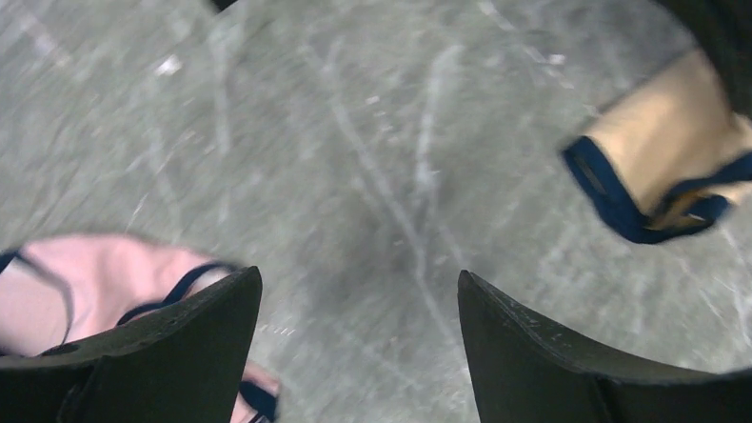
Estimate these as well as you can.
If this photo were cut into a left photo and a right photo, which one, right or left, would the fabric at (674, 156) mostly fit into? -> right
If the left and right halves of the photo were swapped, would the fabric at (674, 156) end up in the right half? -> no
